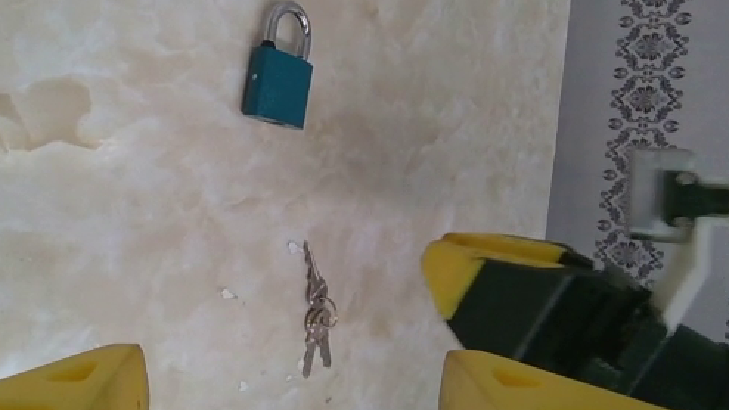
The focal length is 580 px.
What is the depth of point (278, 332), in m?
0.32
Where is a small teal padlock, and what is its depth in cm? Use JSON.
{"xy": [278, 75], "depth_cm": 28.6}
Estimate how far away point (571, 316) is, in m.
0.24
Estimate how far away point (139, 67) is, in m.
0.24
